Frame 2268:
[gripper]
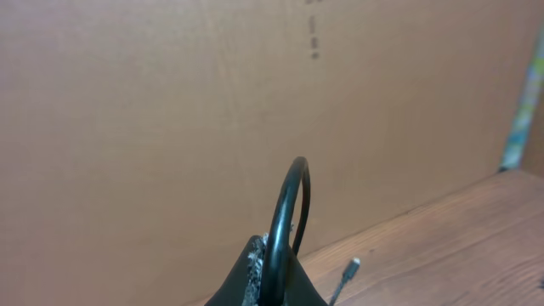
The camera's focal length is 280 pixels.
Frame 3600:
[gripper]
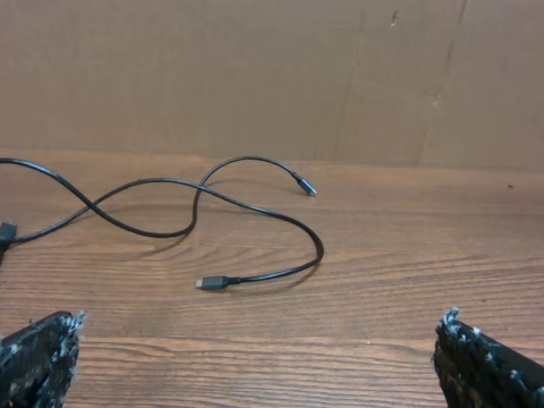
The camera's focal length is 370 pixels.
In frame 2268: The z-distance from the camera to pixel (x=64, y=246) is 54 cm.
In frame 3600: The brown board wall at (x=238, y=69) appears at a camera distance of 55 cm.
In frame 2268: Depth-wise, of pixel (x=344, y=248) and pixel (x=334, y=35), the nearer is pixel (x=334, y=35).
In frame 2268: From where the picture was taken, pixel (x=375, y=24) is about 55 cm away.
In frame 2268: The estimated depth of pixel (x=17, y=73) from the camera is 42 cm.
